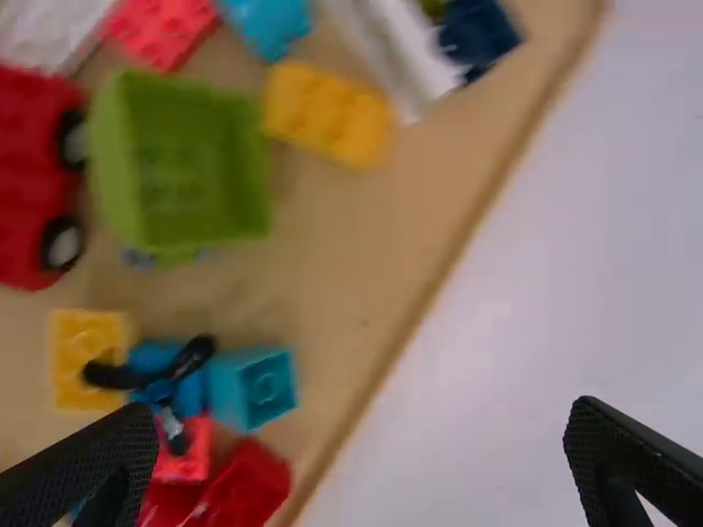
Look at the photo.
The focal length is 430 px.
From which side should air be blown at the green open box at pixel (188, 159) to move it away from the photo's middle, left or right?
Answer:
Right.
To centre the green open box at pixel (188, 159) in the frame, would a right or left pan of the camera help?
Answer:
Left.
